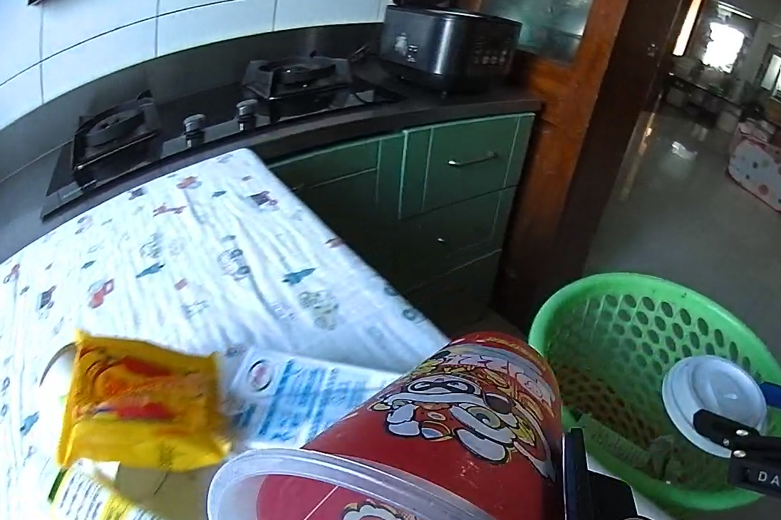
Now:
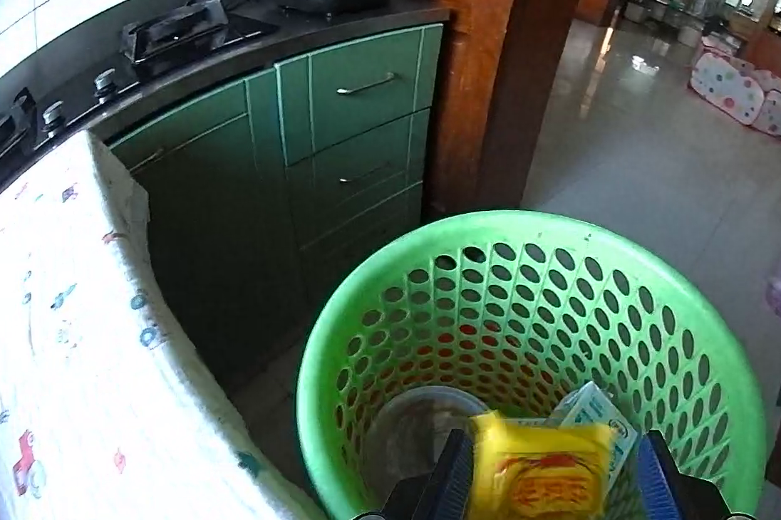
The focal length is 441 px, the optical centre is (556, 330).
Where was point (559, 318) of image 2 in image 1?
[656, 352]
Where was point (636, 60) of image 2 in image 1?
[676, 144]
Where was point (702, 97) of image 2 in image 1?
[739, 184]
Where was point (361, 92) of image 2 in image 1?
[467, 166]
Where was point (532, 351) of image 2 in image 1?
[631, 376]
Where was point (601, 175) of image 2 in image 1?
[647, 256]
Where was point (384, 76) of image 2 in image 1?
[486, 154]
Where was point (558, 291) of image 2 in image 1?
[659, 332]
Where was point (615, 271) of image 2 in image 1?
[699, 319]
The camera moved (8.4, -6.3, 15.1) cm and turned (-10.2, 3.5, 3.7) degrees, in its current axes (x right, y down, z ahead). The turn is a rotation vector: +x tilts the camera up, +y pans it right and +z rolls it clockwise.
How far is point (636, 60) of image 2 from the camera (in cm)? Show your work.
In image 1: (676, 144)
Lens distortion: too large to triangulate
Estimated depth ≈ 341.5 cm
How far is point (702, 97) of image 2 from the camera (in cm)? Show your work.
In image 1: (739, 184)
Lens distortion: too large to triangulate
Estimated depth ≈ 316.8 cm
